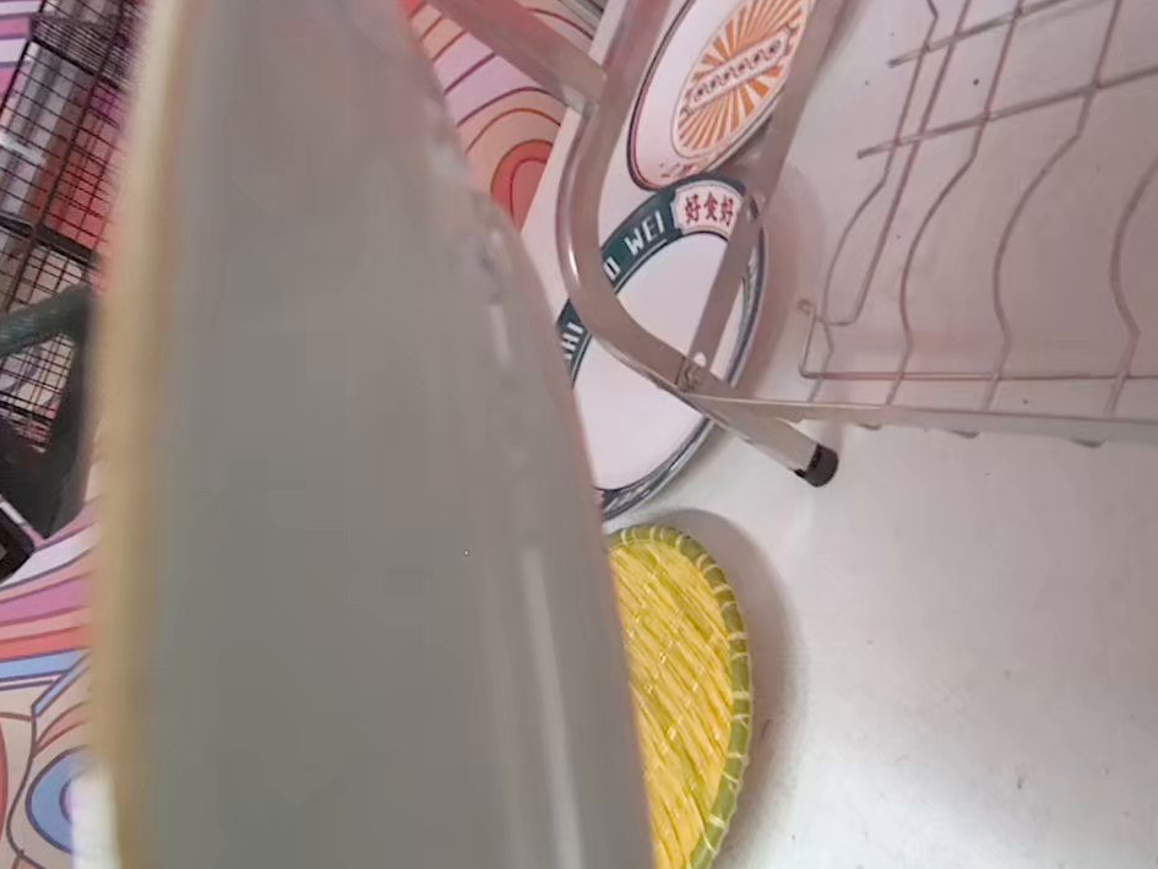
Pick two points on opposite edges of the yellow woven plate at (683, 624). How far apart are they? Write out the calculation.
Physical size: about 13.5 cm
Opposite edges: (668, 527), (714, 855)
Size in the image = sqrt((714 - 668)^2 + (855 - 527)^2) = 331 px
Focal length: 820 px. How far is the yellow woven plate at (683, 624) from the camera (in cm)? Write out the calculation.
Depth = focal length * physical size / size in the image = 820 * 13.5 / 331 = 33.4 cm
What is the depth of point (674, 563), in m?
0.378
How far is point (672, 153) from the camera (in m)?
0.542
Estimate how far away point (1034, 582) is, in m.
0.257
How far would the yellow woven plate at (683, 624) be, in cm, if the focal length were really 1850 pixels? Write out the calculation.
Depth = focal length * physical size / size in the image = 1850 * 13.5 / 331 = 75.5 cm
